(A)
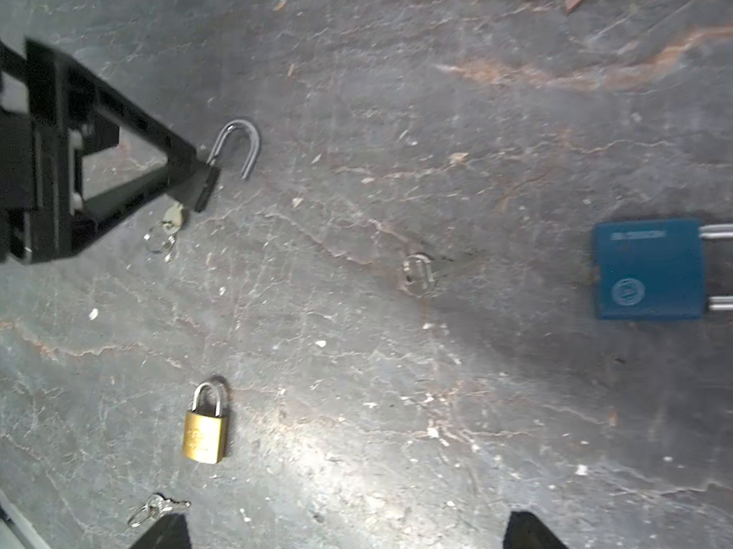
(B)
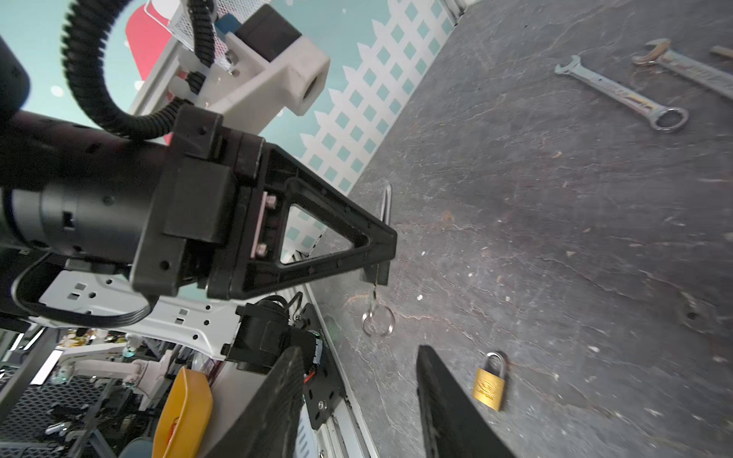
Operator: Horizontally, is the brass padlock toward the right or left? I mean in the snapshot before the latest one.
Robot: left
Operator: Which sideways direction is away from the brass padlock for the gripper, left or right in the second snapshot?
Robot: left
